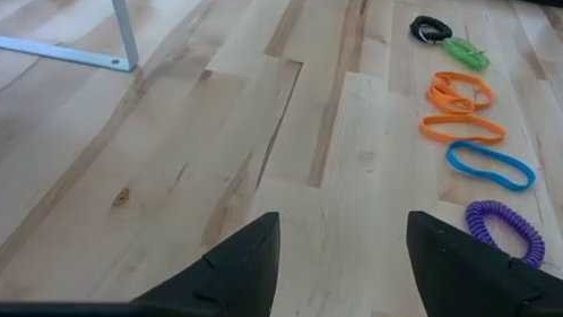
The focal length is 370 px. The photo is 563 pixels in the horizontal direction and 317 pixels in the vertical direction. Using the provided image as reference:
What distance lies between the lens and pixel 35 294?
207mm

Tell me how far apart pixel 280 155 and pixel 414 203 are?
106 mm

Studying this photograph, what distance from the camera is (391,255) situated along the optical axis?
230 millimetres

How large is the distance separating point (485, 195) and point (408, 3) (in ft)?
1.067

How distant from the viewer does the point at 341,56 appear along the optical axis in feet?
1.271

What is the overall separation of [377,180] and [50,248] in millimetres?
216

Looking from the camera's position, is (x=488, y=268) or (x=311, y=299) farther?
(x=311, y=299)

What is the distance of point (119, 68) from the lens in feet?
1.138

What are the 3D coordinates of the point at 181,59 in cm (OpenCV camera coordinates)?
(-9.7, -9.6, 36.6)

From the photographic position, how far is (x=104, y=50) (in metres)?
0.369

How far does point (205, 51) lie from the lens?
0.378 m

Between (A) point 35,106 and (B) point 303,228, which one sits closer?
(B) point 303,228

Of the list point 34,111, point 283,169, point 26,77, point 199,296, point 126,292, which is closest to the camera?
point 199,296

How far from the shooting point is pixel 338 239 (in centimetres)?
23.7

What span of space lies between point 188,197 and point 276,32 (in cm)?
23.7

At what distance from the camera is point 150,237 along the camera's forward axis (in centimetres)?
23.3

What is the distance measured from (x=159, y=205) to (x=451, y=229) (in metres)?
0.203

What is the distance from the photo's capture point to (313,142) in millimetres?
297

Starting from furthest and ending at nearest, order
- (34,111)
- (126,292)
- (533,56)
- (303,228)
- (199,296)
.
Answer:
(533,56)
(34,111)
(303,228)
(126,292)
(199,296)

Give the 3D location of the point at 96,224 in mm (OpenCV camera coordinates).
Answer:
(-115, 41, 238)

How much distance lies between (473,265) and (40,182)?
27.5 cm

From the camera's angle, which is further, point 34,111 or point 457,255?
point 34,111

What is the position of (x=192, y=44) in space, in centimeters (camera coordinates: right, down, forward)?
(-9.0, -11.7, 38.5)
